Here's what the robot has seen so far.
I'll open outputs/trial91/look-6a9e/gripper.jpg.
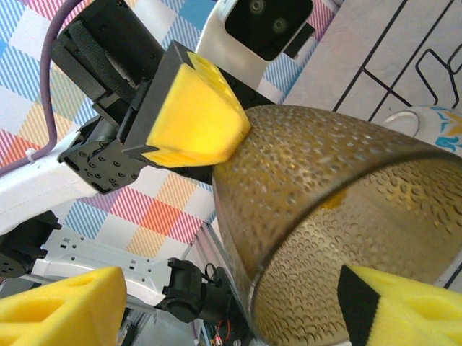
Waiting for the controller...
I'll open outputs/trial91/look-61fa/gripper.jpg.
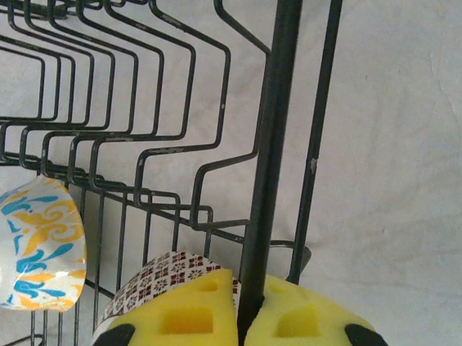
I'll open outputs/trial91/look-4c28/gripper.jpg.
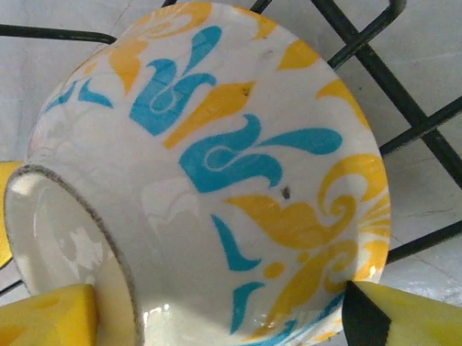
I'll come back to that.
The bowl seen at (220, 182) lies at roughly 7.4 cm from the camera.
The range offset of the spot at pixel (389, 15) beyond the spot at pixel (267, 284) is 2.4 cm.
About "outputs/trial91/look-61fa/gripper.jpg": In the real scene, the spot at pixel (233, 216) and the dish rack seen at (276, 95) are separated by 15.5 cm, point to point.
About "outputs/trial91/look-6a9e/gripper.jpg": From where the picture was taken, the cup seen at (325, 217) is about 12.1 cm away.
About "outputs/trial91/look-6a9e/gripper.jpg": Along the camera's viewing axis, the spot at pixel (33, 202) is 31.2 cm out.
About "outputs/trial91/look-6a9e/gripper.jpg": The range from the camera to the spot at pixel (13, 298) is 7.0 cm.
